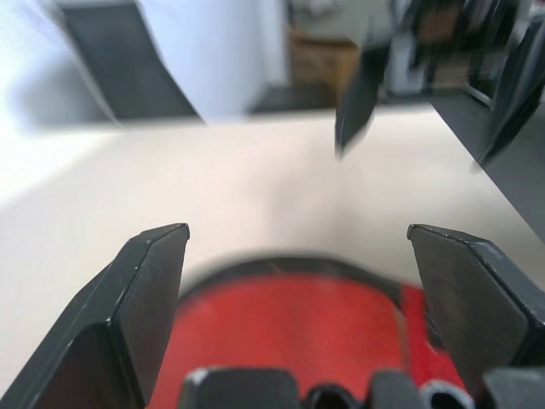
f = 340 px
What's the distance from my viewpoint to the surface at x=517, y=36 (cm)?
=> 16.2
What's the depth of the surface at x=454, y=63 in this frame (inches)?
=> 7.4
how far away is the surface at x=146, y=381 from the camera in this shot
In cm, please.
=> 6.8
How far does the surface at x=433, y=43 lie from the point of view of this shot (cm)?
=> 18.5
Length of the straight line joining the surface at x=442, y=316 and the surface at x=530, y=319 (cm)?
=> 2.5
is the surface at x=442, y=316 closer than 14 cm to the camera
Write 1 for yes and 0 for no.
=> 1
